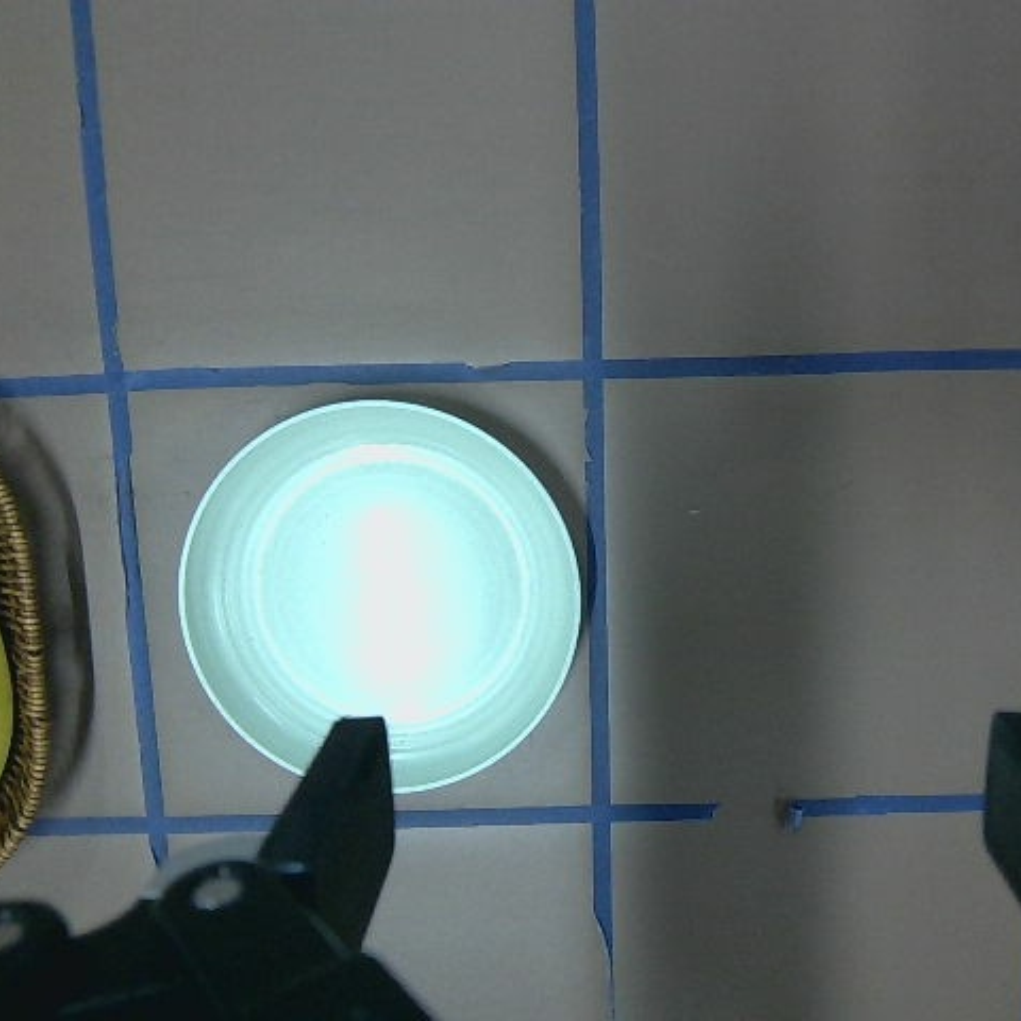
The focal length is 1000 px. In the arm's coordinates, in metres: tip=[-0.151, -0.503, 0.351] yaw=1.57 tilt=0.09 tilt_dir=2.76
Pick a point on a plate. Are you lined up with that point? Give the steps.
Plate: pixel (377, 558)
Going straight down, the gripper lands at: (631, 499)
Offset right in the image ~ -0.128 m
Offset up in the image ~ -0.027 m
Image right, in the arm's axes = (cos(yaw), sin(yaw)) = (cos(1.57), sin(1.57)) = (0.001, 1.000)
Image up, in the arm's axes = (-sin(yaw), cos(yaw)) = (-1.000, 0.001)
Move = offset right * image right + offset up * image up = -0.128 * (0.001, 1.000) + (-0.027) * (-1.000, 0.001) = (0.027, -0.128) m
New position = tip + move = (-0.151, -0.503) + (0.027, -0.128) = (-0.124, -0.631) m
Distance to move = sqrt(0.027**2 + (-0.128)**2) = 0.131 m
Lined up (within 0.02 m)? 0.131 >= 0.02, so no
